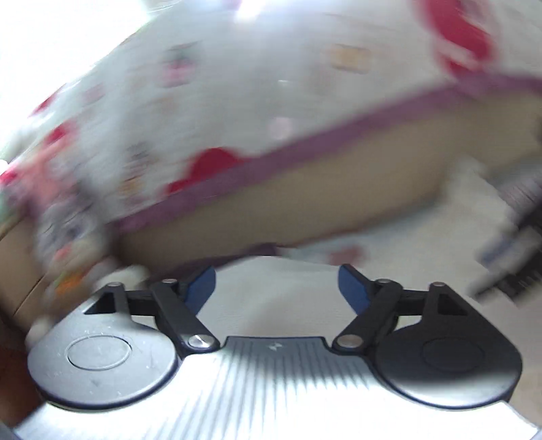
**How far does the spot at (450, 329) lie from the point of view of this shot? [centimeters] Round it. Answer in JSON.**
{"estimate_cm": 6}

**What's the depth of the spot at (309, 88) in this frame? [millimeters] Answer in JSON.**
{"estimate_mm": 368}

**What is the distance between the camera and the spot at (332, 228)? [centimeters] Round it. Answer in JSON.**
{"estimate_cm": 51}

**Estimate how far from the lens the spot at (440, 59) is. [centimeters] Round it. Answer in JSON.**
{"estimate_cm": 30}

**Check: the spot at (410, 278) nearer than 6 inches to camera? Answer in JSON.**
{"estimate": false}

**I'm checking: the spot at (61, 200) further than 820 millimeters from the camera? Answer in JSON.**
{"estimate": false}

